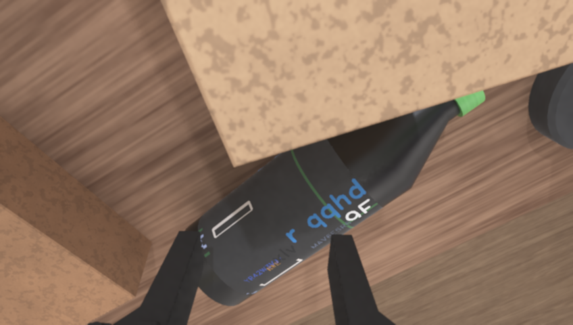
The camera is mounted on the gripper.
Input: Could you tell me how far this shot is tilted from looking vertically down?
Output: 32°
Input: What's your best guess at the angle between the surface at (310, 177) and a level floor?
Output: 48°
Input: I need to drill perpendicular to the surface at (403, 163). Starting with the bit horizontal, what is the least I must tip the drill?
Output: 64°
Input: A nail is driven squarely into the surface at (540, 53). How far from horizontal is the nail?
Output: 90°
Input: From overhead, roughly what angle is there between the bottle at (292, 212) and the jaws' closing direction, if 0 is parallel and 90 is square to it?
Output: 41°
